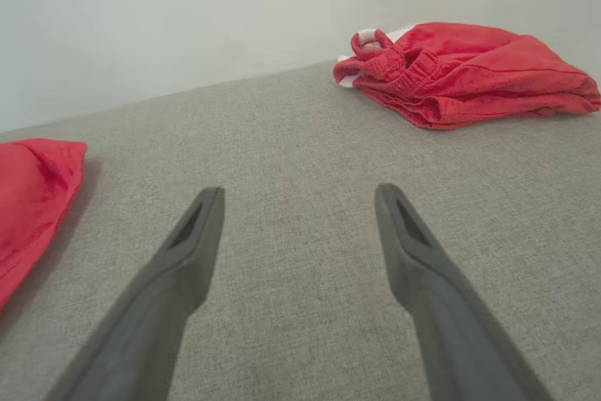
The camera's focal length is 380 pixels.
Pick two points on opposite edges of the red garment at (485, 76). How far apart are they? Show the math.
Physical span ≈ 19.7 cm
Edges: (334, 76), (589, 76)
Apparent span = 589 − 334 = 255 px
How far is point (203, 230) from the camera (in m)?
0.092
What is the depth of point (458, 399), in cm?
6.1
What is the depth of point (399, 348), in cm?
15.6
